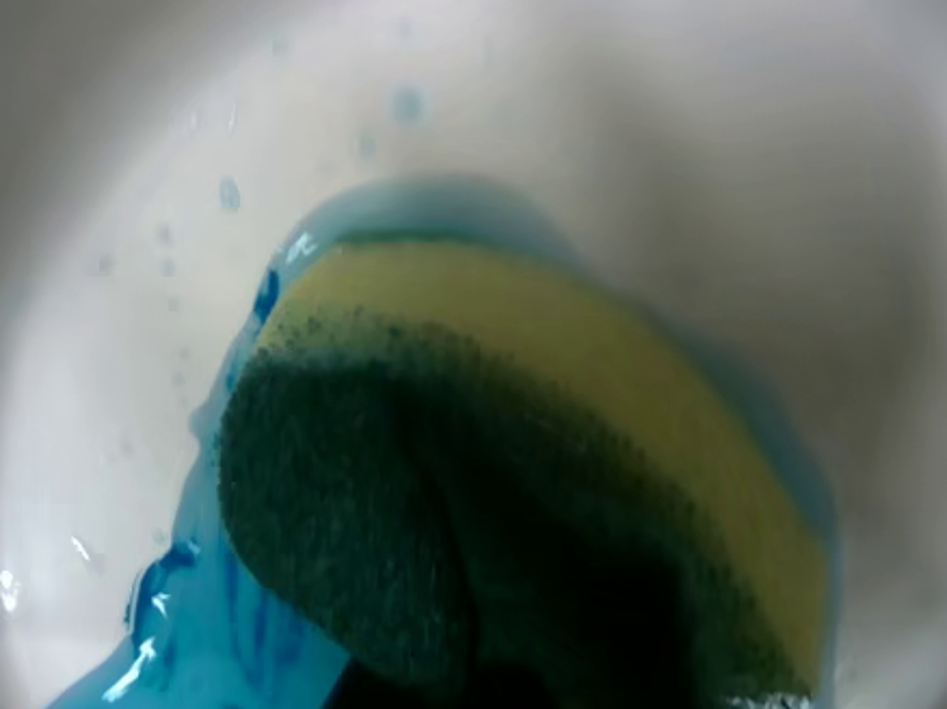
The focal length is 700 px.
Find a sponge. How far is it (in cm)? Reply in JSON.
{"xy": [504, 500], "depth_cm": 8.0}
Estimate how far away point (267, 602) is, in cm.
9.0
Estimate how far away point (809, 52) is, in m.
0.084
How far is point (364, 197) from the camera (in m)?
0.081
